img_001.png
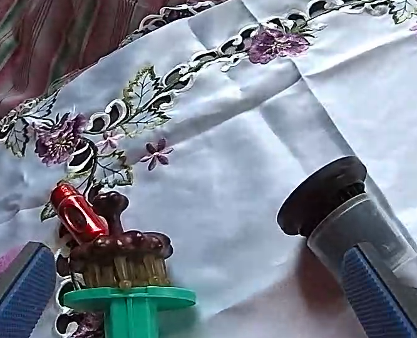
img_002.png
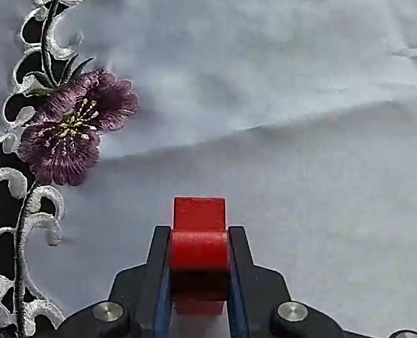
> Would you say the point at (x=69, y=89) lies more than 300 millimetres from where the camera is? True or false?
false
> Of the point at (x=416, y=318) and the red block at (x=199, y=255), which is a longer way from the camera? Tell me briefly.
The point at (x=416, y=318).
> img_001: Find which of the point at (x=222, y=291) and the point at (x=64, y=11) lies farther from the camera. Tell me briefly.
Probably the point at (x=64, y=11).
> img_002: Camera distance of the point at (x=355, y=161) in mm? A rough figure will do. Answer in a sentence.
It's roughly 151 millimetres from the lens.
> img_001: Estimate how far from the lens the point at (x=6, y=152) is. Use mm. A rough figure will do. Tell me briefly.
Maybe 392 millimetres.
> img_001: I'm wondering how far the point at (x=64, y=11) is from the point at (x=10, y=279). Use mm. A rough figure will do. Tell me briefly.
550 millimetres or so.
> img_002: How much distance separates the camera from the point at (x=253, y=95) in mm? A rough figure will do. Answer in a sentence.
That's 165 millimetres.
